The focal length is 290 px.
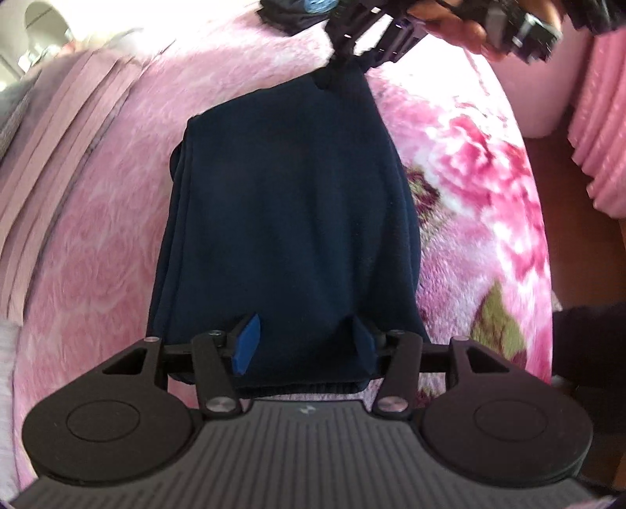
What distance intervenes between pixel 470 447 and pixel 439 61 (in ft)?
1.248

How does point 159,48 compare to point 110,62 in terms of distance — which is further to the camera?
point 159,48

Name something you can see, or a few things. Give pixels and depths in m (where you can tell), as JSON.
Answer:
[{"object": "floor", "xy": [567, 251]}, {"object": "navy garment", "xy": [286, 219]}, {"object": "pink plush blanket", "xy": [98, 234], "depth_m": 0.385}]

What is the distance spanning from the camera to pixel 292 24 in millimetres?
422

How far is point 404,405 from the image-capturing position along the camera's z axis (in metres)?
0.061

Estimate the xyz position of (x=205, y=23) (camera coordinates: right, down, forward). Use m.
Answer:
(-0.371, -0.810, 0.700)

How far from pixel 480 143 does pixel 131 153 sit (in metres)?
0.565

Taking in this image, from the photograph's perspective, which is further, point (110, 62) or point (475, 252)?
point (110, 62)

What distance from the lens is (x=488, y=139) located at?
0.688 feet

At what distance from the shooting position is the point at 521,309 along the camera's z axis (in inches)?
6.09

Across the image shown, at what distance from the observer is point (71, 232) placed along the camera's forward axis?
44.0cm

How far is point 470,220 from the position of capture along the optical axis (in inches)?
7.46

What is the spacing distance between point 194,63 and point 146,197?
0.436m

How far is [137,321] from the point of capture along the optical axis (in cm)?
27.6

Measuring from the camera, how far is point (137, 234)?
337 mm

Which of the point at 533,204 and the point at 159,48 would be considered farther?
the point at 159,48

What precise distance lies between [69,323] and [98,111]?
54.9cm

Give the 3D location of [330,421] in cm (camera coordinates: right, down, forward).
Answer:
(0.4, 3.5, 5.7)
